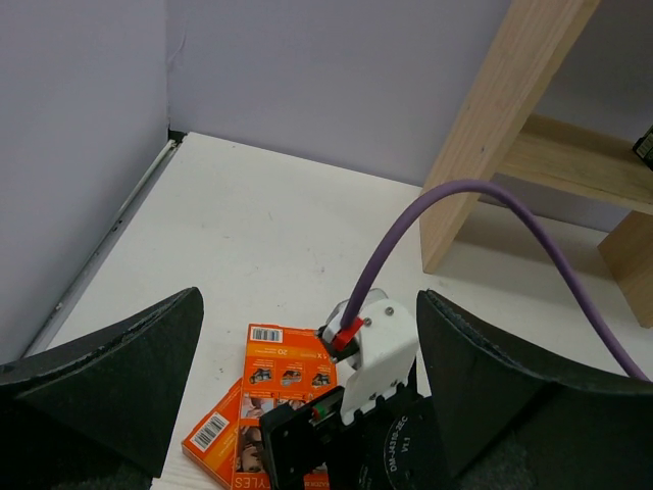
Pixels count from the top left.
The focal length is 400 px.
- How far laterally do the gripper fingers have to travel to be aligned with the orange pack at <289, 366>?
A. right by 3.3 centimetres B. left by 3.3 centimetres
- B
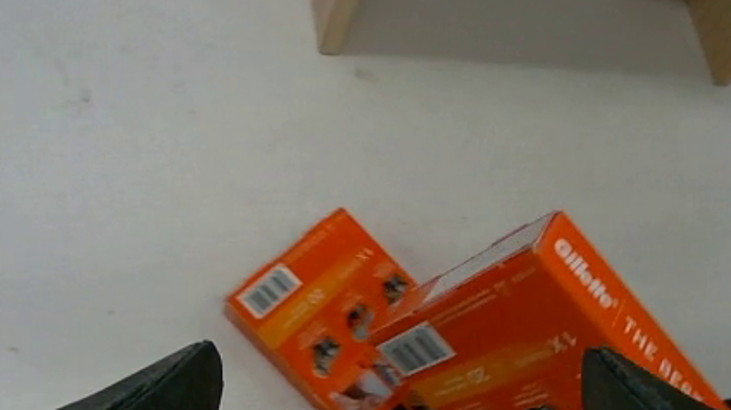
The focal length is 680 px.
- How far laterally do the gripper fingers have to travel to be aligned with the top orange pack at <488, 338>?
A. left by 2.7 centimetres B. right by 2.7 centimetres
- B
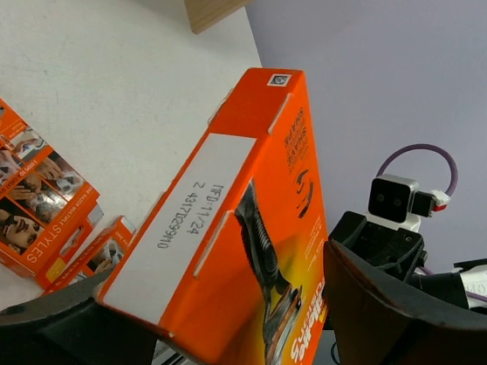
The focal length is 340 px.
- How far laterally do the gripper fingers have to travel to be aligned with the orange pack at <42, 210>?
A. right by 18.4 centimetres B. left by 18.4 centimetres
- B
